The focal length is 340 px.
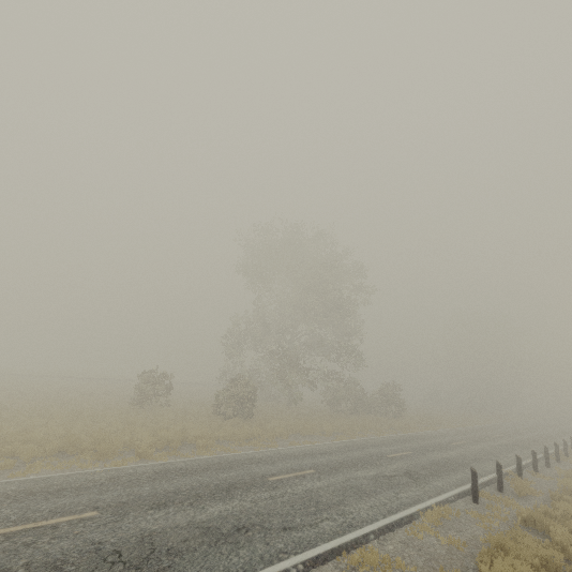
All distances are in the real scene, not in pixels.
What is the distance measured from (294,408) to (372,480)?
21147 millimetres

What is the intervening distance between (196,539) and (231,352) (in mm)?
26548

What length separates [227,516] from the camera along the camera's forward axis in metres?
7.96

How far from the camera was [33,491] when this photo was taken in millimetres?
8365

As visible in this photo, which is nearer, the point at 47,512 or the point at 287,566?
the point at 287,566

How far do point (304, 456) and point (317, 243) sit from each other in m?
22.0

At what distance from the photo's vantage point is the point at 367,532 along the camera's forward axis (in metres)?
8.16

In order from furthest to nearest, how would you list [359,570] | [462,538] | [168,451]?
[168,451] > [462,538] > [359,570]

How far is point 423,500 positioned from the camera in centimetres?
1071

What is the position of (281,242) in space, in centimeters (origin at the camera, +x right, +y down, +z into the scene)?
(-55, -431, 3463)

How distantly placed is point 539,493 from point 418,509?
663cm

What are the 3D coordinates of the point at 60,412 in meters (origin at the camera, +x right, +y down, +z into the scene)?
(-13.08, 7.39, 19.32)

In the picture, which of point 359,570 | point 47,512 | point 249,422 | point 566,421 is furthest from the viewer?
point 566,421

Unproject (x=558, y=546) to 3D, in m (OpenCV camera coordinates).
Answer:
(6.43, 6.19, 8.30)

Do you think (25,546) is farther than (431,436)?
No

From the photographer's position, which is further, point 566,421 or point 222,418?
point 566,421

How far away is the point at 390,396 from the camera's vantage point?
33.5 metres

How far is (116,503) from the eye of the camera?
7.99 m

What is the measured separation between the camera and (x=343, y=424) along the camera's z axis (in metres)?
25.4
